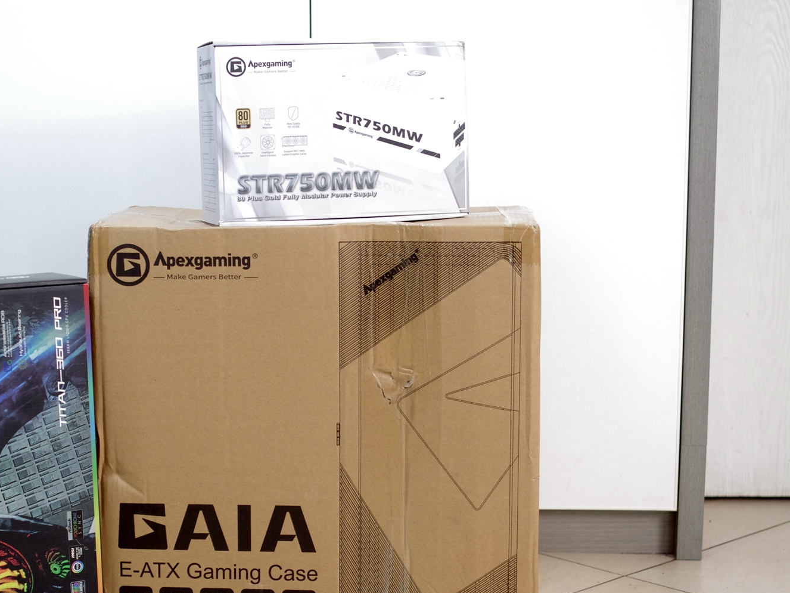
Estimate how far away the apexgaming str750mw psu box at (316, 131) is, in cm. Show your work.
Opposite edges: (199, 131), (466, 131)
Real span ~ 33.3 cm
Apparent span = 466 - 199 = 267 px
Focal length ~ 1540 px
Distance = focal length * real span / apparent span = 1540 * 33.3 / 267 = 192.1 cm
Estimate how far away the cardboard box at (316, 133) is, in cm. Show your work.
Opposite edges: (200, 131), (467, 131)
Real span ~ 33.2 cm
Apparent span = 467 - 200 = 267 px
Distance = focal length * real span / apparent span = 1540 * 33.2 / 267 = 191.5 cm
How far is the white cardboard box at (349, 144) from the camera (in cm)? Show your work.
Opposite edges: (200, 136), (467, 136)
Real span ~ 33.2 cm
Apparent span = 467 - 200 = 267 px
Distance = focal length * real span / apparent span = 1540 * 33.2 / 267 = 191.5 cm
